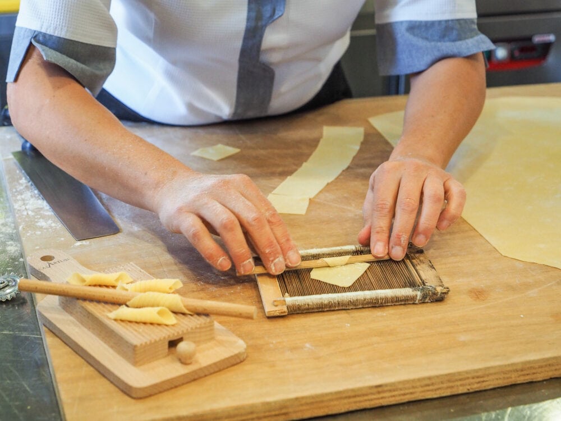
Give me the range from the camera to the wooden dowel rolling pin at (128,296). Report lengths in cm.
89.2 cm.
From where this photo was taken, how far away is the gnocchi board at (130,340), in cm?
The camera is 84.6 cm from the gnocchi board at (130,340).
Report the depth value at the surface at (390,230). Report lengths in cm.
That's 107.5 cm.
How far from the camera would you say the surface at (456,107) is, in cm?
That's 127.6 cm.
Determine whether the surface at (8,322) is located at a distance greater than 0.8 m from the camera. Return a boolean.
true
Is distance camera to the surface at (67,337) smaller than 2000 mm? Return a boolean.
true
